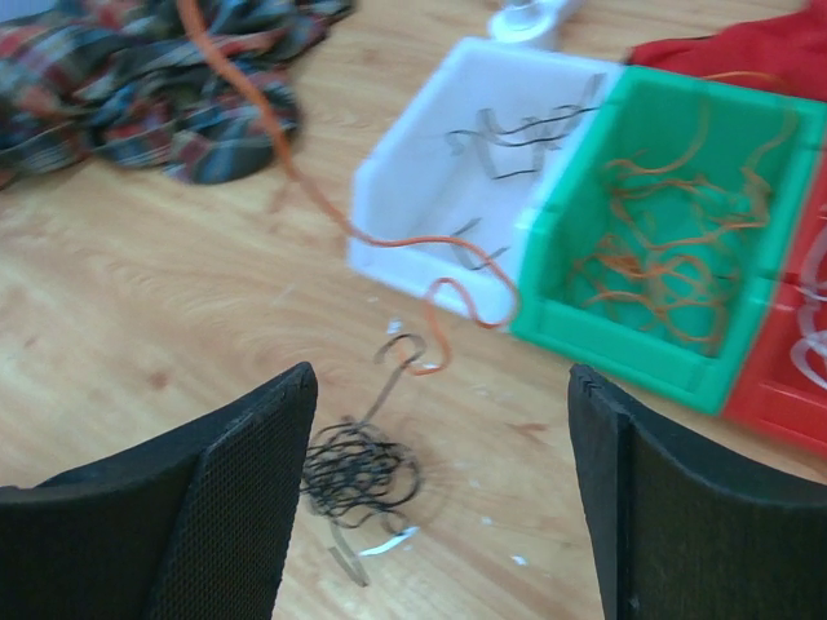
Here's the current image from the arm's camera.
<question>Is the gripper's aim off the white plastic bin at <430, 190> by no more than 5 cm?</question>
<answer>No.</answer>
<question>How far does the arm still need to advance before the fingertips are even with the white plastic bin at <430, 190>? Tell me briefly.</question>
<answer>Approximately 25.0 cm.</answer>
